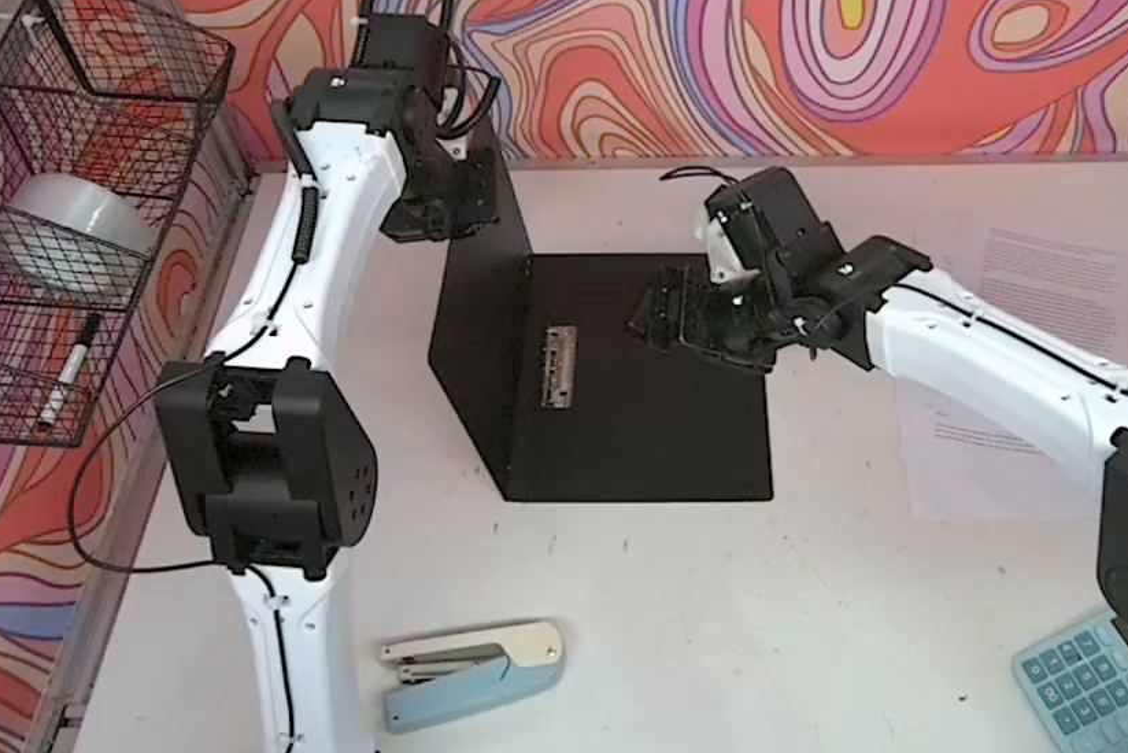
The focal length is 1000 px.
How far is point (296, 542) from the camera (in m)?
0.565
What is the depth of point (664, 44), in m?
1.158
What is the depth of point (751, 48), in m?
1.170
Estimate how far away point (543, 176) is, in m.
1.274
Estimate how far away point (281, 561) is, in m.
0.580
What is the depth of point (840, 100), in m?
1.221
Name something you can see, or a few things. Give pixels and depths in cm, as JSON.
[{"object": "white tape roll", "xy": [92, 237], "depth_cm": 71.3}]
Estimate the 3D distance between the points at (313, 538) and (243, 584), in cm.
5.9
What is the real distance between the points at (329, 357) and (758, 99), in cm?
76.2
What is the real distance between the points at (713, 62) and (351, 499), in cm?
73.9
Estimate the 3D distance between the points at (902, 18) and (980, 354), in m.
0.650
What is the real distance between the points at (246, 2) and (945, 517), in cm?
90.4
